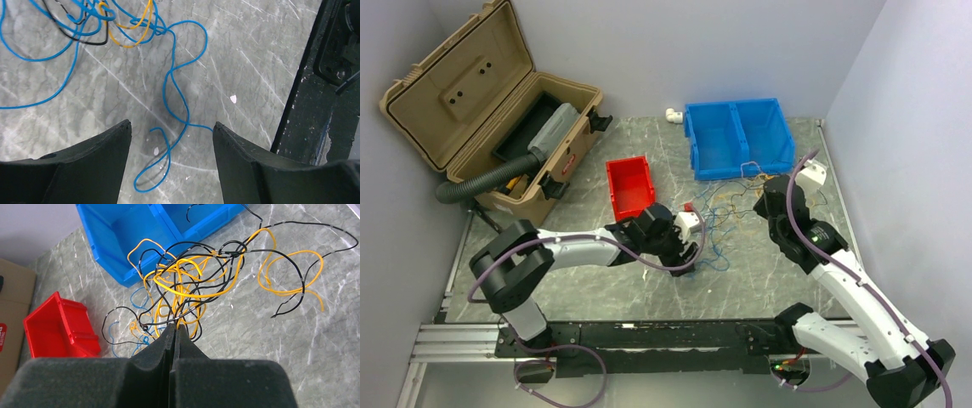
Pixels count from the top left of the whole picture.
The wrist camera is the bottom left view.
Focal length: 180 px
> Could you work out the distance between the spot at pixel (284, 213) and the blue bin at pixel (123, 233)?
Looks like 38.5 cm.
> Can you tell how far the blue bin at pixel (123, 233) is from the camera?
Roughly 49.1 cm.
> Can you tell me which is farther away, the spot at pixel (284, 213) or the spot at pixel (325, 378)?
The spot at pixel (284, 213), by depth.
